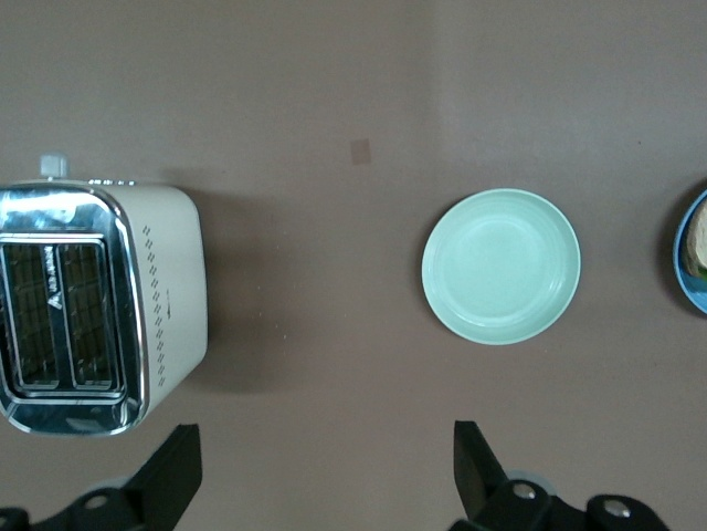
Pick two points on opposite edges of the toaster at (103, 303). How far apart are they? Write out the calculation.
Physical span ≈ 24.7 cm
Endpoints: (103, 180), (103, 434)
Span in the image = 434 - 180 = 254 px
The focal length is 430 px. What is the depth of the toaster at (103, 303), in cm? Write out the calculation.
Depth = focal length · physical span / span in the image = 430 · 24.7 / 254 = 41.8 cm
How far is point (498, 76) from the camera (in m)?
0.52
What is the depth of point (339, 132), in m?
0.54
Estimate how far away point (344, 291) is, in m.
0.57
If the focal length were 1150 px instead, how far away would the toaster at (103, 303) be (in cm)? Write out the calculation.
Depth = focal length · physical span / span in the image = 1150 · 24.7 / 254 = 111.8 cm
